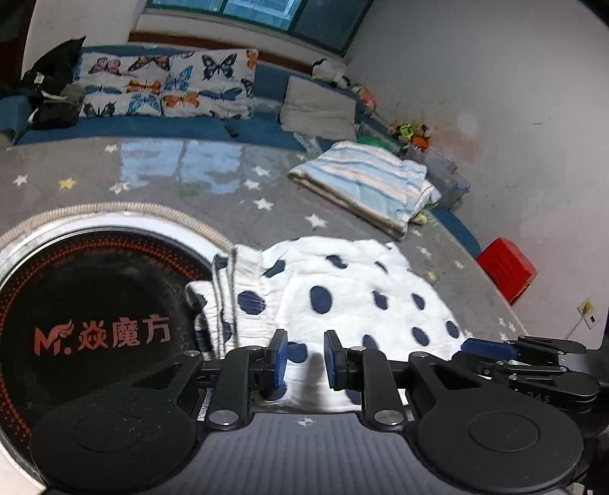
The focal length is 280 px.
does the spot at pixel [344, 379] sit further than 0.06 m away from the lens Yep
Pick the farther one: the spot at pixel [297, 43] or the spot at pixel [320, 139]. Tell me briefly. The spot at pixel [297, 43] is deeper.
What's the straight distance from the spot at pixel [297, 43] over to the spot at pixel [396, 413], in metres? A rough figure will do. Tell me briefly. I get 3.0 m.
